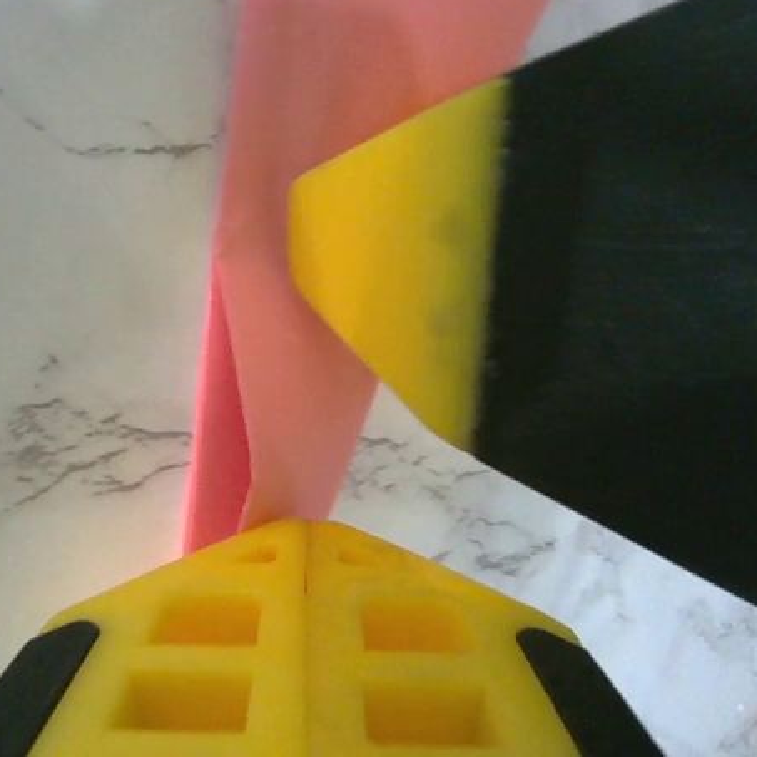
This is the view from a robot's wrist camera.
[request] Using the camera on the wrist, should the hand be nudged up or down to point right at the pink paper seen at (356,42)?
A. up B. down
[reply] A.
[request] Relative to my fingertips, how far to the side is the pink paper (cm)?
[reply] 0.7cm right
